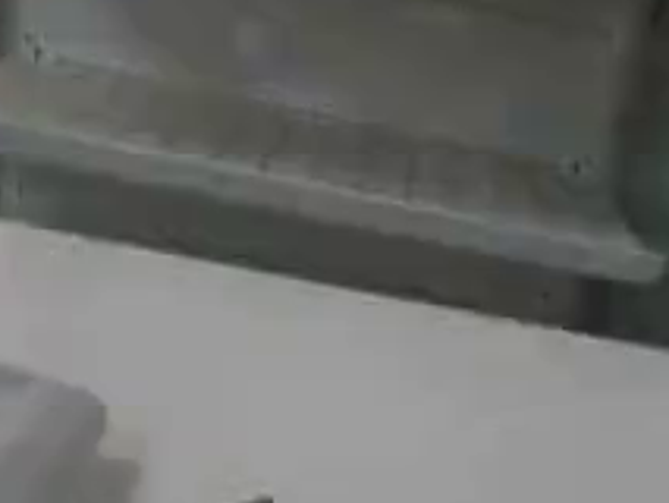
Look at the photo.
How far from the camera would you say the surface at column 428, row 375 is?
About 22.0 inches.
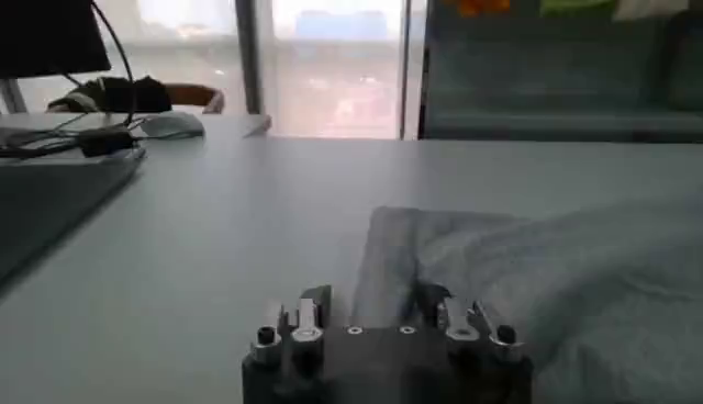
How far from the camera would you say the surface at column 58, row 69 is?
About 26.9 inches.
